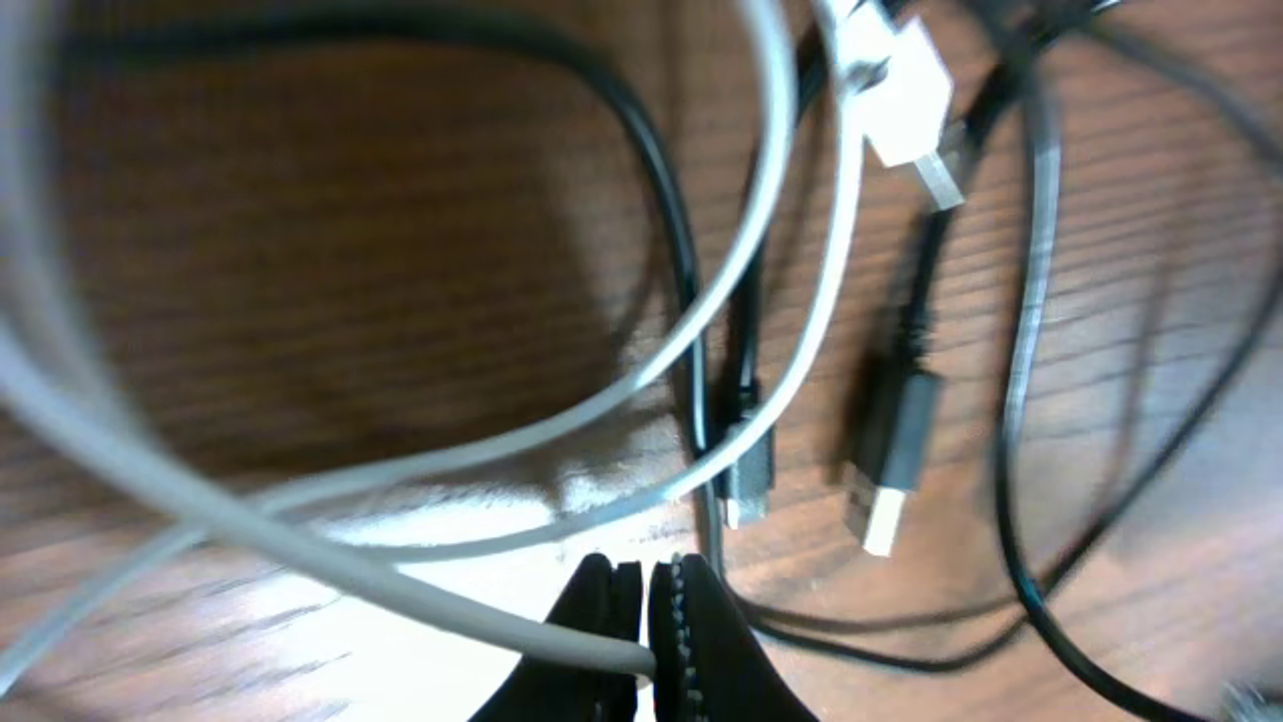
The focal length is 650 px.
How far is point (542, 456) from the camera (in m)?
0.105
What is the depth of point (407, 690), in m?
0.114
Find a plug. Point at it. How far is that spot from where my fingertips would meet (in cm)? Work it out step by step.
Where the fingertips would meet: pixel (639, 592), depth ≈ 9.5 cm
Plug: pixel (903, 388), depth ≈ 11.7 cm
Ahead = object depth - fingertip depth = 11.7 - 9.5 = 2.2 cm
Right of the fingertips ≈ 4.7 cm
Down from the fingertips ≈ -2.9 cm
Total distance = √(ahead² + right² + down²) = √(2.2² + 4.7² + (-2.9)²) = 5.9 cm
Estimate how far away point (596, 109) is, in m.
0.088
